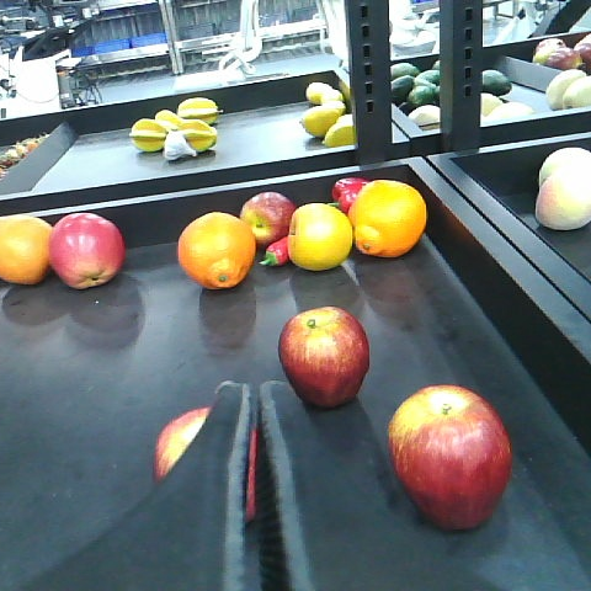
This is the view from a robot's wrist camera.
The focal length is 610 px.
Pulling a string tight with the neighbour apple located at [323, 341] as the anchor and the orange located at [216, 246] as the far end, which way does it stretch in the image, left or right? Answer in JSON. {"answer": "left"}
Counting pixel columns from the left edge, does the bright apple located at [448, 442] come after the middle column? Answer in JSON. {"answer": "yes"}
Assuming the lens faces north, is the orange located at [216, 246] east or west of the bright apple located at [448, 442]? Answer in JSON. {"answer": "west"}
